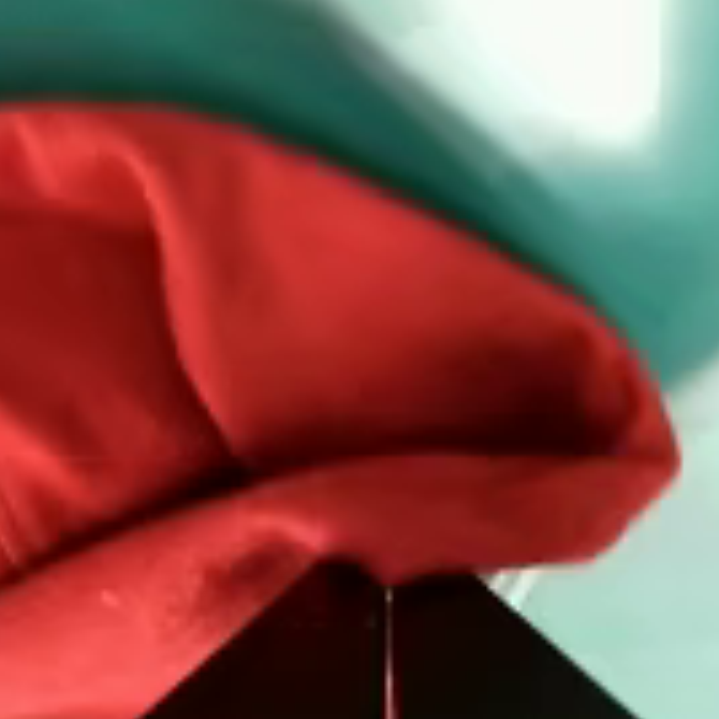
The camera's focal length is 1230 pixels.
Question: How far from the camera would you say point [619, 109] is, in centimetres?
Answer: roughly 16.1 cm

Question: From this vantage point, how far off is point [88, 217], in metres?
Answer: roughly 0.181 m

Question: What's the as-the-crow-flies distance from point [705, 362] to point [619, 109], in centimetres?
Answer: roughly 4.0 cm

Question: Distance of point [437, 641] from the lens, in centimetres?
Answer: roughly 12.4 cm

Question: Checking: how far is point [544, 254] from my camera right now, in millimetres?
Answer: roughly 178 mm

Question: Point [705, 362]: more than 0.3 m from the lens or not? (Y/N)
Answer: N

